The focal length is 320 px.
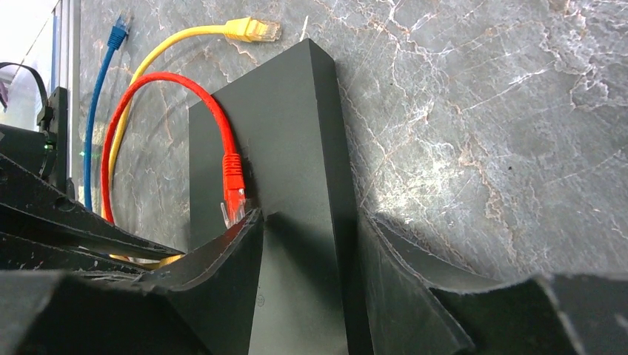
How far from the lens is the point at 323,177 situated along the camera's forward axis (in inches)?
5.55

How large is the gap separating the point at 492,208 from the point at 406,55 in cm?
8.1

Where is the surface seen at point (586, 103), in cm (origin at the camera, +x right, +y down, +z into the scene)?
(9.7, -2.7, 11.2)

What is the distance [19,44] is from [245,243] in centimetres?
76.1

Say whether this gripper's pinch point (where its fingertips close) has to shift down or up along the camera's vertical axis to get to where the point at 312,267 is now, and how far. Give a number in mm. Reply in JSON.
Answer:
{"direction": "down", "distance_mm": 21}

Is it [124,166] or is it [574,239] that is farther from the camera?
[124,166]

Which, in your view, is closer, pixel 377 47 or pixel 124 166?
pixel 377 47

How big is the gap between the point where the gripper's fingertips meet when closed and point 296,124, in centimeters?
4.4

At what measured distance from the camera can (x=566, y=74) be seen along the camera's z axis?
0.12 meters

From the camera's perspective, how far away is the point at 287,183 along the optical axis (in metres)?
0.15

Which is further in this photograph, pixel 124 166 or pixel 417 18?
pixel 124 166

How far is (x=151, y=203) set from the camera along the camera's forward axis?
0.878 feet

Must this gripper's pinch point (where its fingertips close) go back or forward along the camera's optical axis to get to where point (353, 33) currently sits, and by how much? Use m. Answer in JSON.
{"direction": "forward", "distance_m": 0.025}

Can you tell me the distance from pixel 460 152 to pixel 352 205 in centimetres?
5.3

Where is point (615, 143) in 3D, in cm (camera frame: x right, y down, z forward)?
(10.1, -1.2, 10.6)

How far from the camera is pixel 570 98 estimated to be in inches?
4.51

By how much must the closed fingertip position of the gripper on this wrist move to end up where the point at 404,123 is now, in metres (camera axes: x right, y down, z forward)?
(0.044, -0.043, 0.000)

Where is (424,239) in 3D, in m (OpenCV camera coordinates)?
(0.048, 0.026, 0.136)

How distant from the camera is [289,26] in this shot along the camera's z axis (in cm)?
20.4

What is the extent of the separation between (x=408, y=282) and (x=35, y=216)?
0.19 meters

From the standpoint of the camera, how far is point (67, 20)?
494 mm

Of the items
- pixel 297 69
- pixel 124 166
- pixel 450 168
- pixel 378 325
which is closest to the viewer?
pixel 378 325

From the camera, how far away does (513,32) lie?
129 mm

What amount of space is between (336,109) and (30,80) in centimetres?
65.0

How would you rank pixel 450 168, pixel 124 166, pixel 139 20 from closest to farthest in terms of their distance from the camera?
pixel 450 168 < pixel 124 166 < pixel 139 20

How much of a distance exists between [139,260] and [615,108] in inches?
10.08

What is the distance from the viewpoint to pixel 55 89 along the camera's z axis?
0.44 meters
